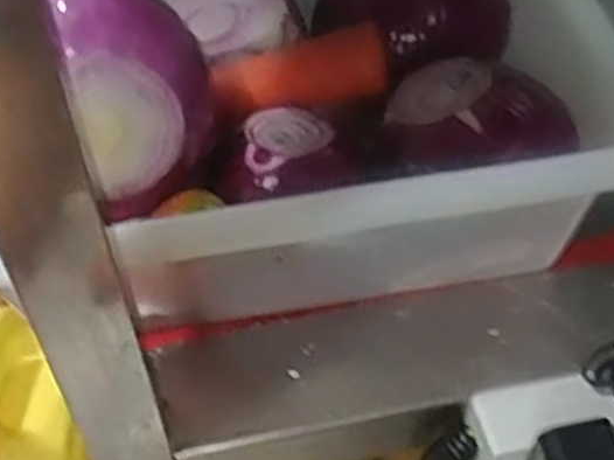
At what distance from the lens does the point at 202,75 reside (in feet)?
1.205

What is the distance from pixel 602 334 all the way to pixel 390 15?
170 mm

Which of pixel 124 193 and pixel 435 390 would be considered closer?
pixel 124 193

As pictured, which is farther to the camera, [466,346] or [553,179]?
[466,346]

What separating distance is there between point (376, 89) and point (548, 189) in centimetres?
9.6

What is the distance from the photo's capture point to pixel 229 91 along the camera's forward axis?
1.343 feet

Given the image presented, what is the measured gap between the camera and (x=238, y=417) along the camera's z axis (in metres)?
0.381

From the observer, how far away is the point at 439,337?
1.290 feet

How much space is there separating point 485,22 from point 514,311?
0.138 m

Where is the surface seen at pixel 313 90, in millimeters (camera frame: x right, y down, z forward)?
(3, -60, 397)

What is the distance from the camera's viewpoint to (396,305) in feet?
1.321

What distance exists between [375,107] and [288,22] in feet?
0.237

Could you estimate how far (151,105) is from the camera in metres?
0.336

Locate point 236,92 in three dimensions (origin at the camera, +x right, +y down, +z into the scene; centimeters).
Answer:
(-3.1, -6.1, 40.8)

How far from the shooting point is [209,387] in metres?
0.386

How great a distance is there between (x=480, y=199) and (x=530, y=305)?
0.086 meters

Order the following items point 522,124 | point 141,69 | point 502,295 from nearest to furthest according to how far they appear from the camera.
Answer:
point 141,69, point 522,124, point 502,295

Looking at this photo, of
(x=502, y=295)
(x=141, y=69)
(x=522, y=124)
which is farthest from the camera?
(x=502, y=295)

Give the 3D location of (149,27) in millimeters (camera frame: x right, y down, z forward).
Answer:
(-58, -75, 341)

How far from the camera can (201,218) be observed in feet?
1.079

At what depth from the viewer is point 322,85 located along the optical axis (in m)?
0.396

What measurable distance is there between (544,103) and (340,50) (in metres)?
0.086
